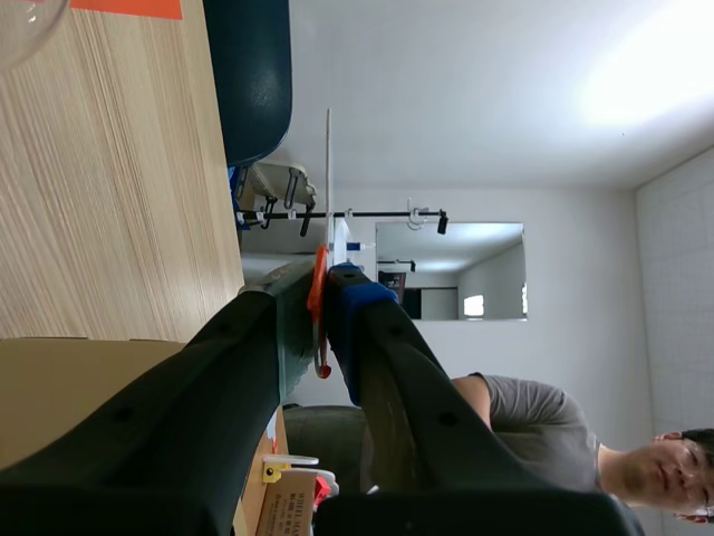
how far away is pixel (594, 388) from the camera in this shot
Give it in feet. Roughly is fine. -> 8 feet or so.
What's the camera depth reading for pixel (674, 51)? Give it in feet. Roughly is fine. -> Pixel (674, 51) sits about 5 feet away.
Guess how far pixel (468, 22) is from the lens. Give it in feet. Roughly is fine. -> 4 feet from the camera.
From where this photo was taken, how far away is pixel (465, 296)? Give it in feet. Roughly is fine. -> About 10 feet.
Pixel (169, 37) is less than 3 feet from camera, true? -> Yes
